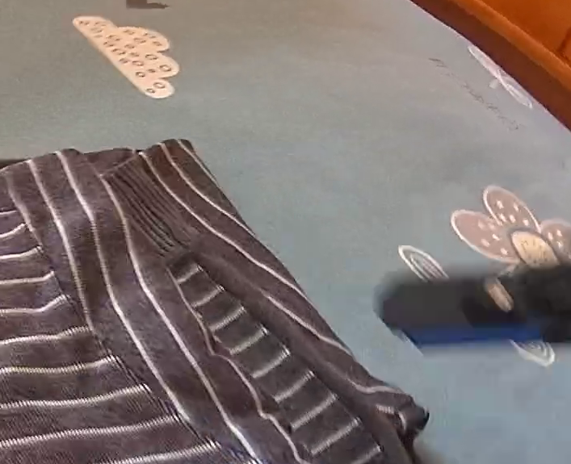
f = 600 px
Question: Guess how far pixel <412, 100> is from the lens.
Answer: Approx. 58.2 centimeters

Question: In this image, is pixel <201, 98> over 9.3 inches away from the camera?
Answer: Yes

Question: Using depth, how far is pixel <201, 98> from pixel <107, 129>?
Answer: Approx. 8.8 centimeters

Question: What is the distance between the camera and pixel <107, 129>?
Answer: Approx. 38.0 centimeters

